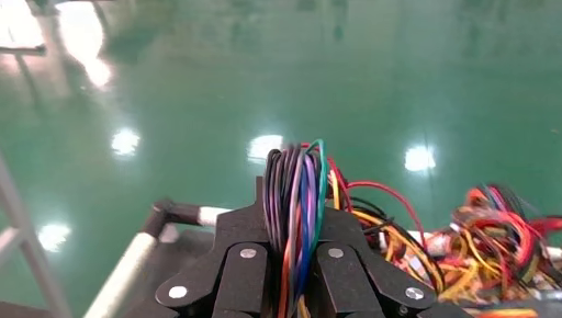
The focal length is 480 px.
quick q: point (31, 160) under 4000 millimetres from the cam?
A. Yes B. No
A
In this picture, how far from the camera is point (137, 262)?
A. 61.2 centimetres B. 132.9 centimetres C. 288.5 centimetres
A
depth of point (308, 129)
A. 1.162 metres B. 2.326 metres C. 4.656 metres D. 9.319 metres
B
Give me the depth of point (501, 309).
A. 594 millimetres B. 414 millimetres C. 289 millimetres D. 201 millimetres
B
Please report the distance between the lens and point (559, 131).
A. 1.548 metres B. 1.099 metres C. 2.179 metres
C
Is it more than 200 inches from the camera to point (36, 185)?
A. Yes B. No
B
